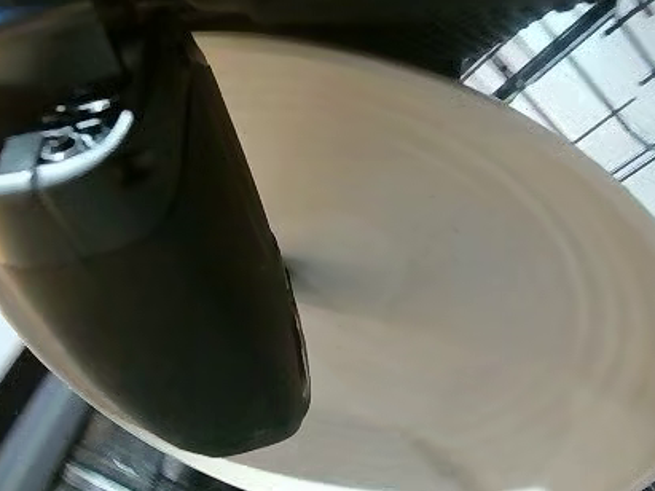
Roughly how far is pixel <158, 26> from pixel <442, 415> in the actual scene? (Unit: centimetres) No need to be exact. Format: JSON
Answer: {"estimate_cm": 16}
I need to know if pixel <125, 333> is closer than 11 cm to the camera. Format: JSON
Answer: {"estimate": true}
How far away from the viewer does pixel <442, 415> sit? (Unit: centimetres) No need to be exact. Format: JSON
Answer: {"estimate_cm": 18}
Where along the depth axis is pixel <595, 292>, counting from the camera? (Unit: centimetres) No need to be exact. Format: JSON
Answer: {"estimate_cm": 11}
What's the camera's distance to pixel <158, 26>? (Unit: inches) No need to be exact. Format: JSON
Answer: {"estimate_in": 2}
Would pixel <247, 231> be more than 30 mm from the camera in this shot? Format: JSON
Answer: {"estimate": true}
